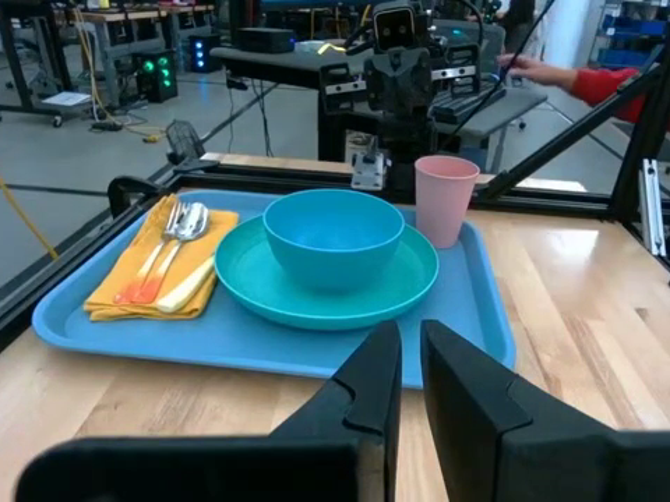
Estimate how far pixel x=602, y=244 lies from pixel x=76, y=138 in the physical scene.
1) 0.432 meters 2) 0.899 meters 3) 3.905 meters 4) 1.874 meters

3

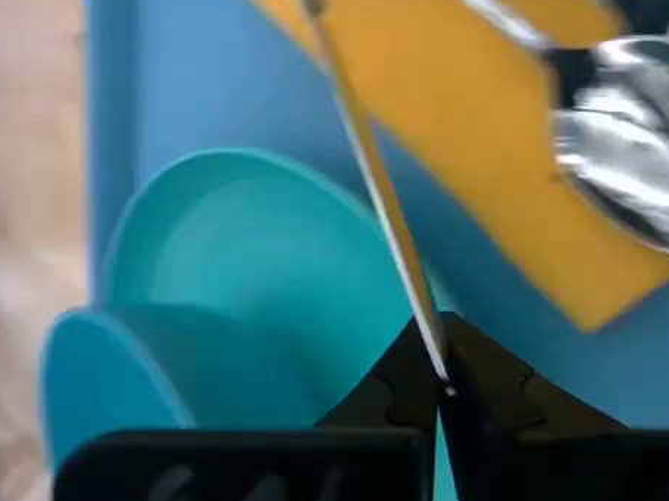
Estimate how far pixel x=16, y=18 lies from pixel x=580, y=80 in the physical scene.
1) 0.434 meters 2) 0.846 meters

1

